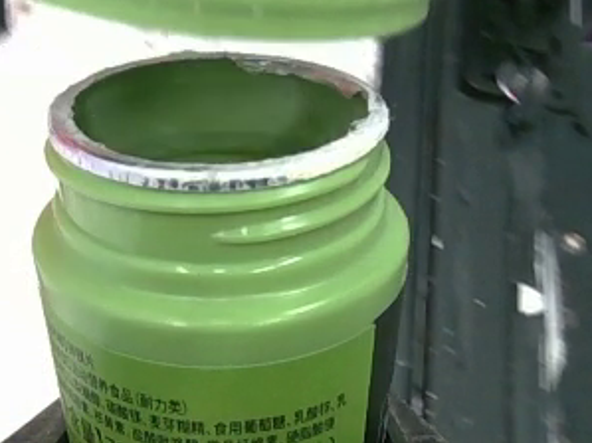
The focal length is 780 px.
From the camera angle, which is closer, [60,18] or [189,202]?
[189,202]

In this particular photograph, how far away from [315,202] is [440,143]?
0.358 meters

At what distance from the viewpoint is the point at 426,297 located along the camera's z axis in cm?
38.5

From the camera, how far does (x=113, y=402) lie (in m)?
0.091

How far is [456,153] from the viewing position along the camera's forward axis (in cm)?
42.9

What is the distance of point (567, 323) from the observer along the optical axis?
39.2cm

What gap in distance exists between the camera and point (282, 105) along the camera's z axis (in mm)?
111

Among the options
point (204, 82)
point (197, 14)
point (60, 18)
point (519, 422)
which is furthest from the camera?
point (60, 18)

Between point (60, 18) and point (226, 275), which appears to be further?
point (60, 18)

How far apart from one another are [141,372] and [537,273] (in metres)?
0.346

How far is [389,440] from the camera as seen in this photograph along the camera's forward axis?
0.381 ft

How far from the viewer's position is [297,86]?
0.109 m

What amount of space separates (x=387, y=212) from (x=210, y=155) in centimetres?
3.1

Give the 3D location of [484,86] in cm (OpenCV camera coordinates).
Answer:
(10.5, -7.5, 45.1)

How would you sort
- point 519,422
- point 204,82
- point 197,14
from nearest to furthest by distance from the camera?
1. point 197,14
2. point 204,82
3. point 519,422

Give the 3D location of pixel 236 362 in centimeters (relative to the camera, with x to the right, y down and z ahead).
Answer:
(-0.7, 1.6, 8.5)

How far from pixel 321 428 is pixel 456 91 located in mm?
378

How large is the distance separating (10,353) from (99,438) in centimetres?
24.3

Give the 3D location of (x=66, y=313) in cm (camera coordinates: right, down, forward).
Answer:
(-2.7, 1.1, 9.0)

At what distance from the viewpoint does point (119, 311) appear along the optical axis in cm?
8.4

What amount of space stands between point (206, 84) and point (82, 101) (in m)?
0.020

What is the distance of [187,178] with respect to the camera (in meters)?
0.077
